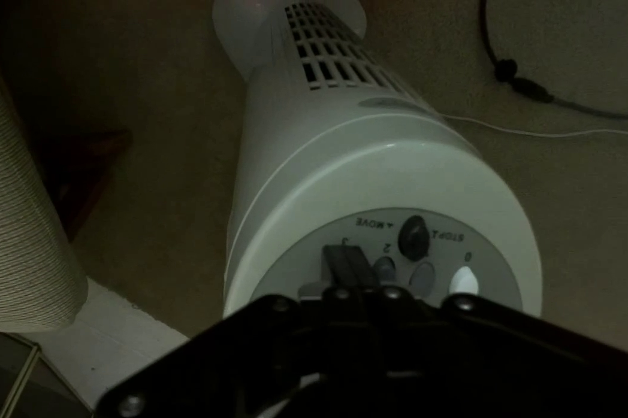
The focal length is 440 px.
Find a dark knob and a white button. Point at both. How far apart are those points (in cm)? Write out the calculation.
Dark knob: at (414, 239), depth ≈ 17.4 cm
White button: at (464, 281), depth ≈ 18.4 cm
Offset across the image ≈ 3.0 cm
Depth offset = 18.4 − 17.4 = 1.0 cm
Distance = √(offset across the image² + depth offset²) = √(3.0² + 1.0²) = 3.2 cm
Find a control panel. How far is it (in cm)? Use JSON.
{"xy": [385, 235], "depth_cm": 17.6}
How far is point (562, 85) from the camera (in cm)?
88.5
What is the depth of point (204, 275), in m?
1.11
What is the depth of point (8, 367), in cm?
118.9
